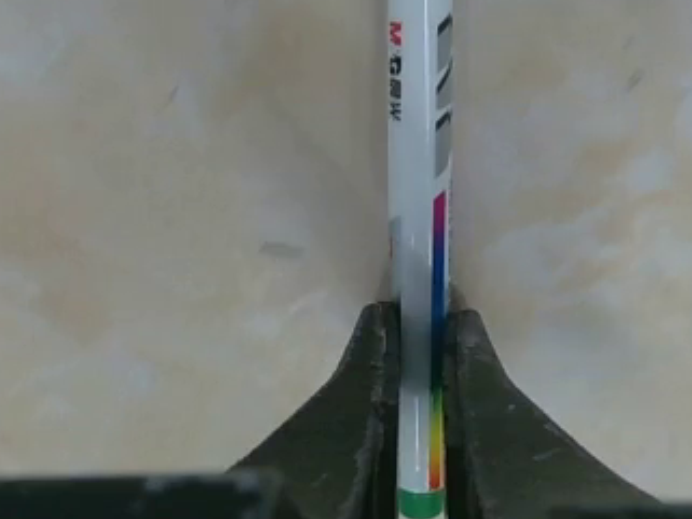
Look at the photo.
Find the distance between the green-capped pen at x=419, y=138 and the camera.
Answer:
Around 5.1 inches.
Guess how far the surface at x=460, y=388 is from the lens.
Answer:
Roughly 4.1 inches.
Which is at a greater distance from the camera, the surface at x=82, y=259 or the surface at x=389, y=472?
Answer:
The farther one is the surface at x=82, y=259.
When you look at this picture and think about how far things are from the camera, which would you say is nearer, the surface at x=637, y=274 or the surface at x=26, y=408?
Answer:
That would be the surface at x=637, y=274.
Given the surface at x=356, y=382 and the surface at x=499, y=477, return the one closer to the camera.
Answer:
The surface at x=499, y=477, by the look of it.
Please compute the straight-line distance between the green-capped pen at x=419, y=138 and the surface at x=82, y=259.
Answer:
They're about 2.7 inches apart.
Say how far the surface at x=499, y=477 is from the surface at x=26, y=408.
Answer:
roughly 5.0 inches
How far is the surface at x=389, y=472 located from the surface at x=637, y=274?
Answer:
About 3.0 inches apart.
